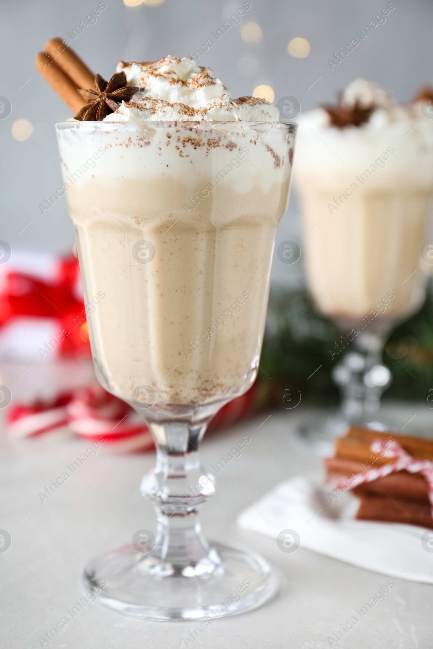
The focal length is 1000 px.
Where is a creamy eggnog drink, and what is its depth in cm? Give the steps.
Location: (176, 302)
Opposite edges: (171, 57), (180, 616)
Size in the image = √((180 − 171)² + (616 − 57)²) = 559 px
Real size ≈ 17.7 cm
Depth = focal length × real size / size in the image = 1000 × 17.7 / 559 = 31.7 cm
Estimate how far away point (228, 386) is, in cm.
32.7
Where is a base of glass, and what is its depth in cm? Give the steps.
Location: (180, 589)
Opposite edges: (85, 585), (276, 585)
Size in the image = 276 − 85 = 191 px
Real size ≈ 6.4 cm
Depth = focal length × real size / size in the image = 1000 × 6.4 / 191 = 33.5 cm
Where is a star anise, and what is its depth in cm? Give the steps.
Location: (105, 97)
Opposite edges: (75, 119), (126, 82)
Size in the image = √((126 − 75)² + (119 − 82)²) = 63 px
Real size ≈ 1.9 cm
Depth = focal length × real size / size in the image = 1000 × 1.9 / 63 = 30.2 cm
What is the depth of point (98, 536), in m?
0.368
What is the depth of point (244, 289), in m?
0.322
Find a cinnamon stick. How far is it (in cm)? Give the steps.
Location: (59, 82)
Opposite edges: (37, 54), (80, 108)
Size in the image = √((80 − 37)² + (108 − 54)²) = 69 px
Real size ≈ 2.4 cm
Depth = focal length × real size / size in the image = 1000 × 2.4 / 69 = 34.8 cm
